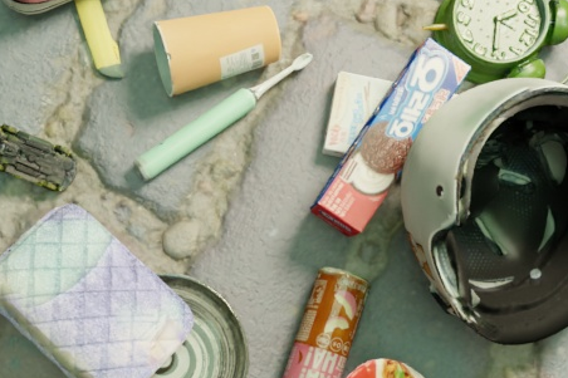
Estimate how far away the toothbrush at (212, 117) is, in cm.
122.4
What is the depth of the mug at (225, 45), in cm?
120.5
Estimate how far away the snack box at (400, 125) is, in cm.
117.9
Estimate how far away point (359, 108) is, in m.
1.21
